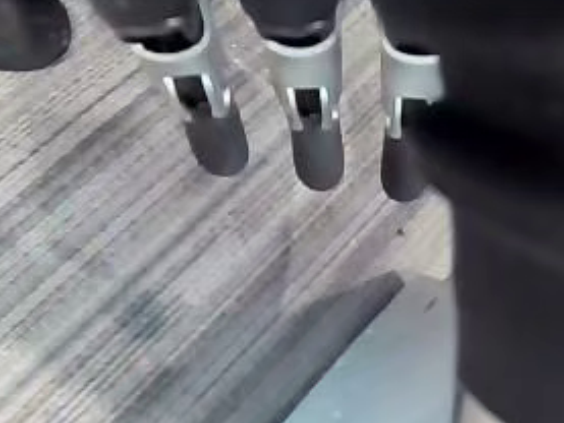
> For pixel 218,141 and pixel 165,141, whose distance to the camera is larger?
pixel 165,141
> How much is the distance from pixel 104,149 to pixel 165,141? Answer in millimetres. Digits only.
47
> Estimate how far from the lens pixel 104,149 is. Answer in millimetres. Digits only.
525
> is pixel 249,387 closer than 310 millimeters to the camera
no
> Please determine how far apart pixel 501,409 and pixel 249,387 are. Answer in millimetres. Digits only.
558
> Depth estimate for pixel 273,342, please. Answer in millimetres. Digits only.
600
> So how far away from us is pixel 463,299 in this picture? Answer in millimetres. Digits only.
60
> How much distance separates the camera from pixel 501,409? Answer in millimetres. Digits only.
60
